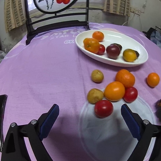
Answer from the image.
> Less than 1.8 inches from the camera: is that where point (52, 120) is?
No
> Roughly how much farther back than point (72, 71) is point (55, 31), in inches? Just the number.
8.4
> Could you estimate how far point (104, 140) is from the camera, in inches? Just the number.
4.0
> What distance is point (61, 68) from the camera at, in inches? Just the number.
8.1
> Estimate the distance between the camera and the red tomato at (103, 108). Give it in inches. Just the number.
4.5
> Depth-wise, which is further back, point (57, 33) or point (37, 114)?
point (57, 33)
